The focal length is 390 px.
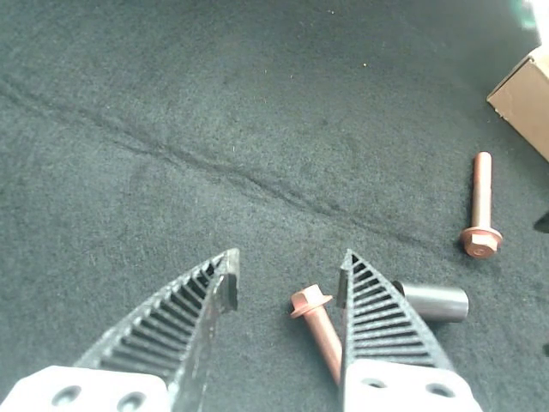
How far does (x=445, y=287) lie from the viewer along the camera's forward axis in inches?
7.49

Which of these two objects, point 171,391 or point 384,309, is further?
point 384,309

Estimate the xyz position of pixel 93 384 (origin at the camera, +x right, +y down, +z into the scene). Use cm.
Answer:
(-3.2, 3.4, 7.2)

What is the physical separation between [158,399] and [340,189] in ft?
0.558

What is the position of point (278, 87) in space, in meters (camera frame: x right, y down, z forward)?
(0.007, -0.072, 0.247)

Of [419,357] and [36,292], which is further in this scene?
[36,292]

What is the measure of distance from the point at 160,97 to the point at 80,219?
84mm

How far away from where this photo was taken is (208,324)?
10.3 centimetres

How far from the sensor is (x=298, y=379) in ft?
0.566

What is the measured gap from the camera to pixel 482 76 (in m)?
0.297

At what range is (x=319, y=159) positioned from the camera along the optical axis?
9.02 inches

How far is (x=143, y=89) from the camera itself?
0.737 ft

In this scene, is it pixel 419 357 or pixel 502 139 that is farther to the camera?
pixel 502 139

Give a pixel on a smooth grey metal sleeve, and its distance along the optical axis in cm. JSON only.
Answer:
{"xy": [435, 301], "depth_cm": 18.2}

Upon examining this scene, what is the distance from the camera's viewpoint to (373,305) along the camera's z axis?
0.332 ft

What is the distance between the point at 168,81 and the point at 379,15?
0.178 meters

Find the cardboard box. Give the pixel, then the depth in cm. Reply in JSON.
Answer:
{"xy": [524, 99], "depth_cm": 26.1}

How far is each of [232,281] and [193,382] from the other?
0.120ft

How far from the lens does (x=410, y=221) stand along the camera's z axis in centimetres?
22.3
